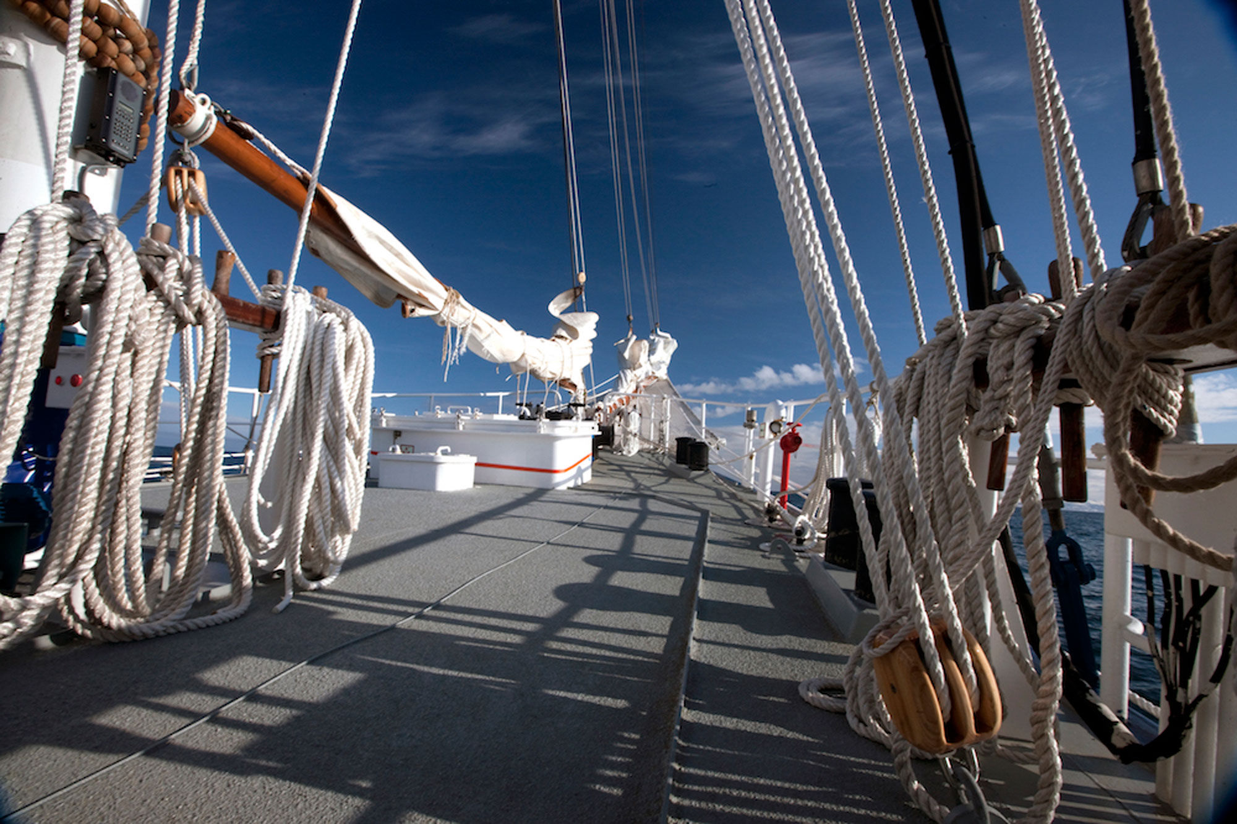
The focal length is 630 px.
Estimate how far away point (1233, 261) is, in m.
0.883
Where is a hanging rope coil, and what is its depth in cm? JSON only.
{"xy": [310, 444], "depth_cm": 177.8}
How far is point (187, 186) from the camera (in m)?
1.752
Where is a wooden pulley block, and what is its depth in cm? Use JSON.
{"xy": [923, 696], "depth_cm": 104.8}
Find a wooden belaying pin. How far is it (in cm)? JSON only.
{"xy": [1070, 411], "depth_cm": 116.1}
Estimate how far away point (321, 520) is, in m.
1.842
